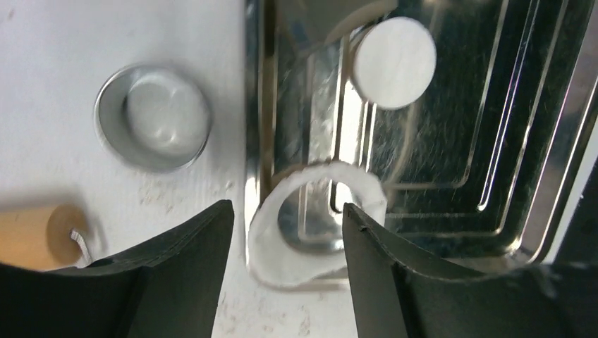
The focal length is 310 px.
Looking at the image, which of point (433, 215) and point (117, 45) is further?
point (433, 215)

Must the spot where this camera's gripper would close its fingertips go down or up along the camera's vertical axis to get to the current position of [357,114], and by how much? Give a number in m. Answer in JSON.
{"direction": "up", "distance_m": 0.058}

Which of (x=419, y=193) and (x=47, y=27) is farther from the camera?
(x=419, y=193)

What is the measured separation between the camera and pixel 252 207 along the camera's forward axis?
0.738ft

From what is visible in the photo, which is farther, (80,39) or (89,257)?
(89,257)

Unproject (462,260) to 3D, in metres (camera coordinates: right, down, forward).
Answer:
(0.144, 0.077, 0.265)

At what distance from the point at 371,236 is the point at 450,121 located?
6.58 inches

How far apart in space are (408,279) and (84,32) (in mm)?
217

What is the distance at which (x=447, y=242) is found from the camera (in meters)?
0.257

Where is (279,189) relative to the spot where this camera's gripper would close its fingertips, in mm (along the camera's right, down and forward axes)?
(-7, -6, 65)

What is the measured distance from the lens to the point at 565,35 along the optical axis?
215 mm

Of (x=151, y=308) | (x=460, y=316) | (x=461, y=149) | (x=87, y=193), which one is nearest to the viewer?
(x=460, y=316)

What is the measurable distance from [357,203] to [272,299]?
108 millimetres

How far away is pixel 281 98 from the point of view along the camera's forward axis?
20.4 cm

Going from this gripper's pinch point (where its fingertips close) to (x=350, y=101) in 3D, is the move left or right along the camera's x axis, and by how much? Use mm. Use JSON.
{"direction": "right", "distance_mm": 42}

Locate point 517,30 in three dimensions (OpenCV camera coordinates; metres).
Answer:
(0.153, -0.099, 0.210)

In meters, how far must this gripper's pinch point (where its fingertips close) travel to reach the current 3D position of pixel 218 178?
0.085

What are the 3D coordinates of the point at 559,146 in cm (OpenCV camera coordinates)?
(20.7, -2.1, 23.8)

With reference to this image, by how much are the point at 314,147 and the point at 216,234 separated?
0.115 m

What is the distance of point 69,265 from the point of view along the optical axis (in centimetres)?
19.0

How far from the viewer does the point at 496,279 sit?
0.125ft

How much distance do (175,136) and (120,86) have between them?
0.145ft

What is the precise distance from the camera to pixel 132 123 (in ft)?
0.648

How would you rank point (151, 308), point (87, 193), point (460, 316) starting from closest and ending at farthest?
point (460, 316) < point (151, 308) < point (87, 193)

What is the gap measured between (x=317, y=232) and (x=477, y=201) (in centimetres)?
13.5

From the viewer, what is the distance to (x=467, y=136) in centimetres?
23.0

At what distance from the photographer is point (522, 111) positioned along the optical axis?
0.229 metres
